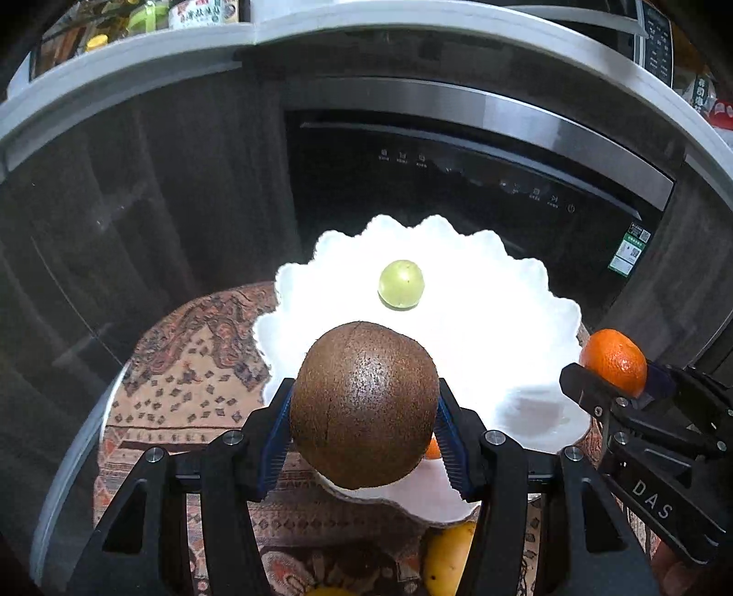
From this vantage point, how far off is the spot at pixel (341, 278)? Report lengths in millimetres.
Around 279 mm.
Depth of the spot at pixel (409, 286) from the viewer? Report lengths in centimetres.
About 27.0 cm from the camera.
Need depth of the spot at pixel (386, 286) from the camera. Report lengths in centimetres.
27.5 cm or so.
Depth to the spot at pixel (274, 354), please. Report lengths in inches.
Looks like 7.8 in.
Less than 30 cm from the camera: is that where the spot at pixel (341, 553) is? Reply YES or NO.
YES
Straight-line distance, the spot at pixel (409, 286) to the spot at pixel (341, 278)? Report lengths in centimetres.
About 6.7 cm, straight-line.
